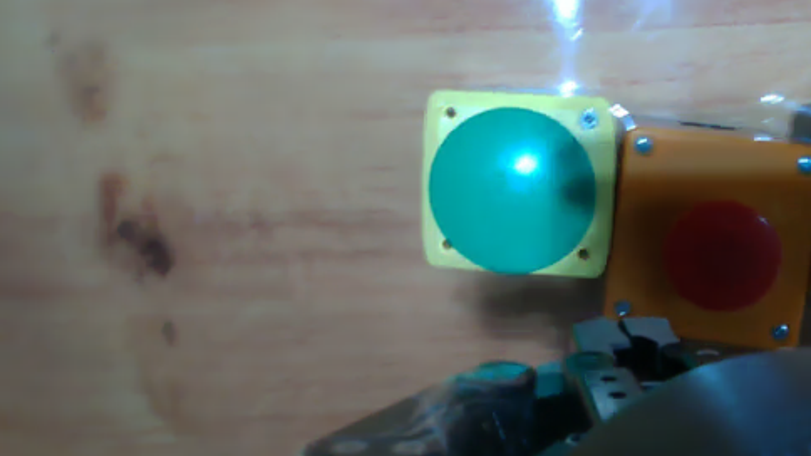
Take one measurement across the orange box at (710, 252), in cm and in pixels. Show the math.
Actual size ≈ 7.1 cm
Edge pixels: (696, 339), (730, 133)
Size in the image = √((730 − 696)² + (339 − 133)²) = 209 px
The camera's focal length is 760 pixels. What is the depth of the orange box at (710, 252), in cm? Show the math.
Distance = focal length × actual size / size in the image = 760 × 7.1 / 209 = 25.8 cm
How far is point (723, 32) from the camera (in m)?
0.328
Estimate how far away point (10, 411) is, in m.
0.391
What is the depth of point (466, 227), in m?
0.259
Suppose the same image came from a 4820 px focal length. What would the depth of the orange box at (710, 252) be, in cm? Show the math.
Distance = focal length × actual size / size in the image = 4820 × 7.1 / 209 = 163.7 cm
